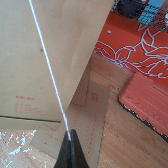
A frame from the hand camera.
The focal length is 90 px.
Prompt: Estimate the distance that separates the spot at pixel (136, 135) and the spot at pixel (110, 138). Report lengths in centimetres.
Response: 11 cm

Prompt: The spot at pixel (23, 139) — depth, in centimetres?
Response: 32 cm

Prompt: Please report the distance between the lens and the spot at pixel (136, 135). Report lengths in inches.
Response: 16 in

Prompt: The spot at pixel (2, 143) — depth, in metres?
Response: 0.30 m

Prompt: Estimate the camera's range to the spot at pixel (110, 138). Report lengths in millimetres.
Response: 386 mm

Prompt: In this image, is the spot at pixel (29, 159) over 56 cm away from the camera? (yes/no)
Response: no

